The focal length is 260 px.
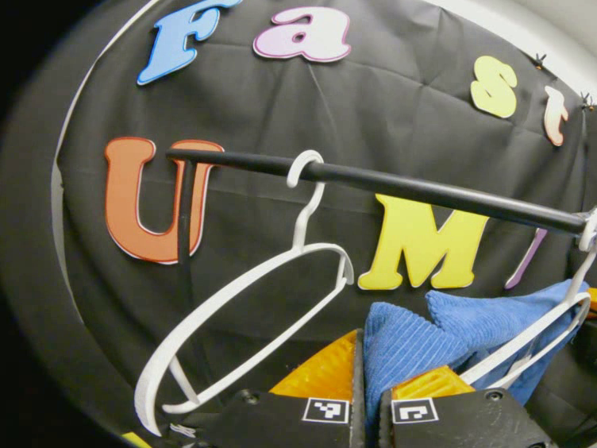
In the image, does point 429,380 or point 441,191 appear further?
point 441,191

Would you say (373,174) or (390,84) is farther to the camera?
(390,84)

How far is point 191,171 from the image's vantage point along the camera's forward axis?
270 millimetres

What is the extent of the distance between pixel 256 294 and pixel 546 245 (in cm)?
85.9

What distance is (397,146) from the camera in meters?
0.461

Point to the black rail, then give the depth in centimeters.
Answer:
(422, 191), 14.1 centimeters

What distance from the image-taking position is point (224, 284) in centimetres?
50.5

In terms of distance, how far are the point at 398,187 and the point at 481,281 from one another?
2.028 ft

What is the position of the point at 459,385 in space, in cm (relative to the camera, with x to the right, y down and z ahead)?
(5.1, 6.8, 6.0)

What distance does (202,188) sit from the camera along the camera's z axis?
459 millimetres

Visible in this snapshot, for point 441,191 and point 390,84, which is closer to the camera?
point 441,191

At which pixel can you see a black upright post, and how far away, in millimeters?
[186, 208], 279 millimeters

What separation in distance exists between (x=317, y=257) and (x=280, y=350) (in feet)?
0.913

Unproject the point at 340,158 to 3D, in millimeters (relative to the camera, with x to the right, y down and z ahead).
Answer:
(75, -141, 463)

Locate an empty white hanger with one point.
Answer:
[240, 311]

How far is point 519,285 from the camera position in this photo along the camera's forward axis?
0.555 m

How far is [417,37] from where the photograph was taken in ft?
1.308

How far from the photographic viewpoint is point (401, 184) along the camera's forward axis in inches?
5.82

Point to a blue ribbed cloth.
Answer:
(438, 331)

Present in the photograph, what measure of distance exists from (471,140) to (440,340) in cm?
57.9

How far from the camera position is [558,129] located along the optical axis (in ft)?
1.413
